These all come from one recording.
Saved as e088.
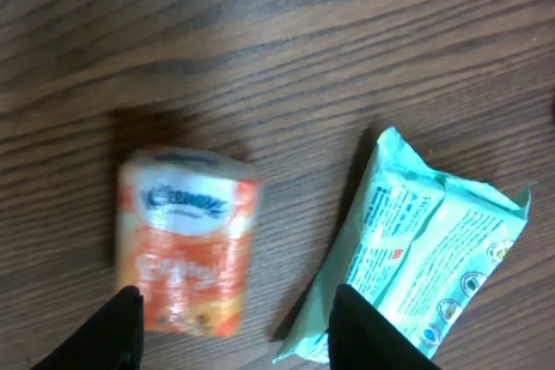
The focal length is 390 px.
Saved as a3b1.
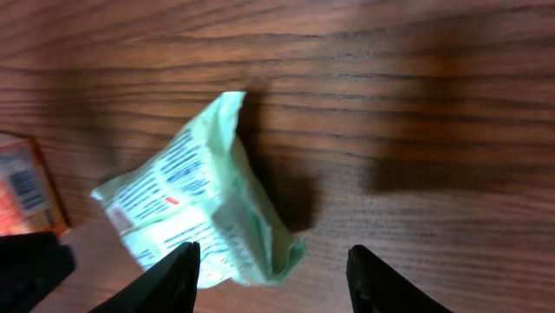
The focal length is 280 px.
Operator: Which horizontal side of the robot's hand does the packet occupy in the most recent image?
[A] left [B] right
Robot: A
